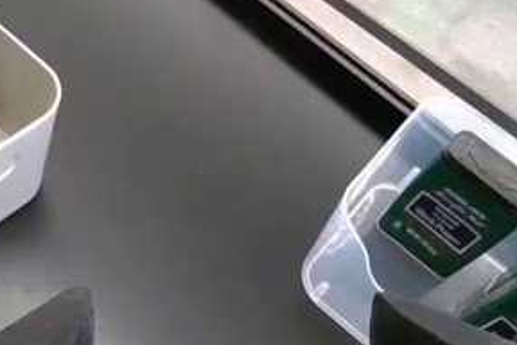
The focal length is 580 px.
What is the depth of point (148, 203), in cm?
37.4
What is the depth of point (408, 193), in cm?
35.5
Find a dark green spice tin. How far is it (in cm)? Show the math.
Location: (471, 198)
Edge pixels: (422, 170), (496, 242)
Apparent size = sqrt((496 - 422)**2 + (242 - 170)**2) = 103 px
Actual size ~ 5.8 cm
Depth = focal length * actual size / apparent size = 580 * 5.8 / 103 = 32.7 cm
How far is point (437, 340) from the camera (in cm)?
8.3
